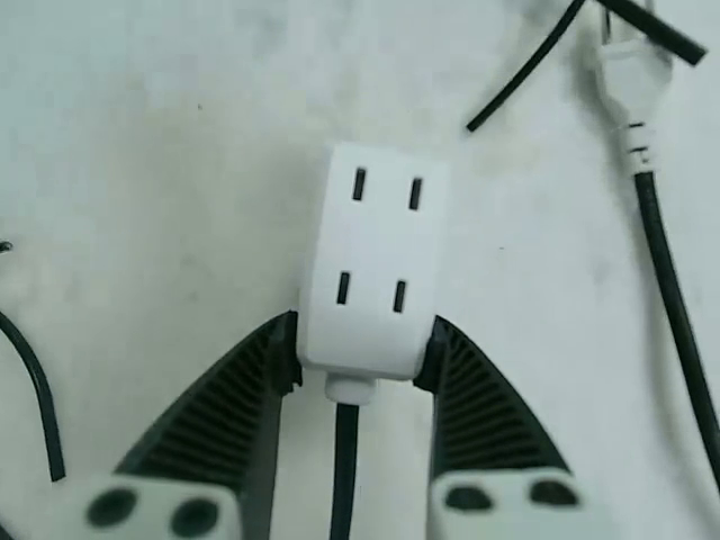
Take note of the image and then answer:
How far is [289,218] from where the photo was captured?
0.181m

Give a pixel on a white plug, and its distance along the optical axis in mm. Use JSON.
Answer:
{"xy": [627, 66], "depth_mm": 146}

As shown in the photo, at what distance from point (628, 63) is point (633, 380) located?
3.61 inches

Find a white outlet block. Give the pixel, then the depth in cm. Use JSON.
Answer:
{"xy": [376, 263], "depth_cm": 11.8}

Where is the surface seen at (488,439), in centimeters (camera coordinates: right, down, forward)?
(2.3, 3.1, 8.9)

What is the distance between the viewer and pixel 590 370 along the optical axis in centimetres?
15.4

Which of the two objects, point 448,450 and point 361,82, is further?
point 361,82

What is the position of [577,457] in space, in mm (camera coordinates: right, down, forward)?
(67, 59, 154)

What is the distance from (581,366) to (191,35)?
18.0 cm

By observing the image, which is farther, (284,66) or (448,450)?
(284,66)

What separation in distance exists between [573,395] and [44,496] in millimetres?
193

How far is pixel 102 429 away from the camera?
0.635ft

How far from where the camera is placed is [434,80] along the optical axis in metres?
0.170

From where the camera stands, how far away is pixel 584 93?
0.158m

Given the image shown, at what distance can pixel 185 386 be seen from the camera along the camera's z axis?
7.35 inches

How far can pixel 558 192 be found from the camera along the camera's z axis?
159 millimetres

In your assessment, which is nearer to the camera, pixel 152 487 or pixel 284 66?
pixel 152 487

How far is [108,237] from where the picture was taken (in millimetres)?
200

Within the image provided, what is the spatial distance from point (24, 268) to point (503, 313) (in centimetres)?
18.9
